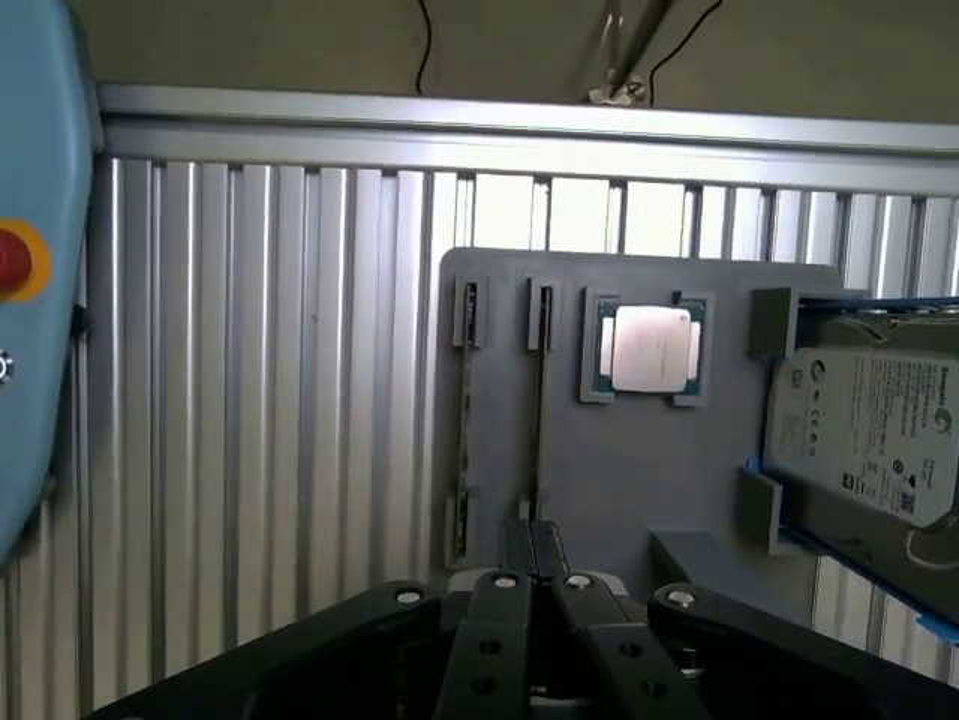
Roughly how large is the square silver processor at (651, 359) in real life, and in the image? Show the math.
Real size: about 4.2 cm
Edge pixels: (651, 306), (651, 392)
Apparent size = 392 - 306 = 86 px
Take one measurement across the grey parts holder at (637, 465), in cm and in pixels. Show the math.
Real size: about 17.2 cm
Edge pixels: (436, 417), (762, 432)
Apparent size = sqrt((762 - 436)^2 + (432 - 417)^2) = 326 px
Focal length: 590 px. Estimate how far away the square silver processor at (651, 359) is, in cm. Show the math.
Depth = focal length * real size / apparent size = 590 * 4.2 / 86 = 28.8 cm
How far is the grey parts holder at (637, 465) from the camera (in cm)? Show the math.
Depth = focal length * real size / apparent size = 590 * 17.2 / 326 = 31.1 cm
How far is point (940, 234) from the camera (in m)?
0.312
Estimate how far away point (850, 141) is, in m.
0.305
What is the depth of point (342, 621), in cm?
9.4
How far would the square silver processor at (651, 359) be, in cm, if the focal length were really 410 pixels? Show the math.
Depth = focal length * real size / apparent size = 410 * 4.2 / 86 = 20.0 cm
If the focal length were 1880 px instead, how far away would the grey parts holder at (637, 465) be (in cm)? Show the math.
Depth = focal length * real size / apparent size = 1880 * 17.2 / 326 = 99.2 cm
